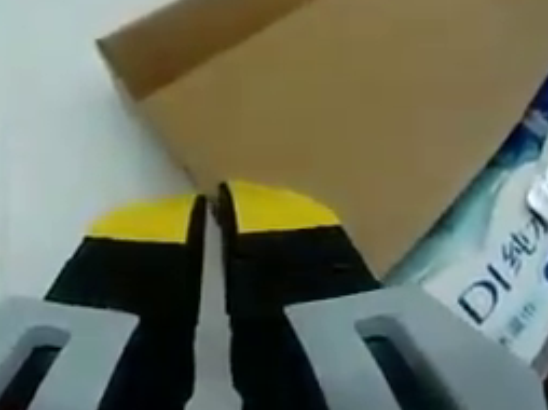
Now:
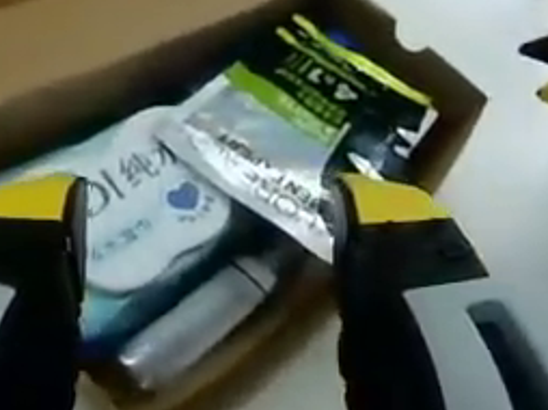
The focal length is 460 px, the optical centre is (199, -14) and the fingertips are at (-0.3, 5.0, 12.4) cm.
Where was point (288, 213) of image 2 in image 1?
out of view
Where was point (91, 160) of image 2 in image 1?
[476, 253]
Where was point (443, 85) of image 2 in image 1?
out of view
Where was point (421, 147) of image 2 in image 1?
out of view
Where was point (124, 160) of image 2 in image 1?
[505, 246]
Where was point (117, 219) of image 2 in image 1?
[505, 311]
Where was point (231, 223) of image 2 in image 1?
out of view
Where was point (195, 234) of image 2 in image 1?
out of view
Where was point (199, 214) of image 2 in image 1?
out of view
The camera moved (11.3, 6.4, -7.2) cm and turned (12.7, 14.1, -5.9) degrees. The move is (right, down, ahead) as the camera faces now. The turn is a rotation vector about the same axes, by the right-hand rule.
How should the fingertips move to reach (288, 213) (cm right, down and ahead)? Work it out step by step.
In image 1: out of view, so can't triangulate
Estimated depth ≈ 19.0 cm
Right of the camera ≈ 4.1 cm
Down from the camera ≈ 10.4 cm
From the fingertips = (right, down, depth) − fingertips = (4.1, 10.4, 19.0) − (-0.3, 5.0, 12.4) = (4.4, 5.4, 6.6) cm
Would the fingertips close on that exact spot? no
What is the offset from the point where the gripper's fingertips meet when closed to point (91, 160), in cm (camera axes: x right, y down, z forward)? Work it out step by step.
In image 1: (476, 253)
Lens distortion: too large to triangulate
Estimated depth ≈ 19.8 cm
Right of the camera ≈ -5.0 cm
Down from the camera ≈ 8.1 cm
From the fingertips = (right, down, depth) − fingertips = (-5.0, 8.1, 19.8) − (-0.3, 5.0, 12.4) = (-4.7, 3.1, 7.4) cm
Would the fingertips close on that exact spot? no
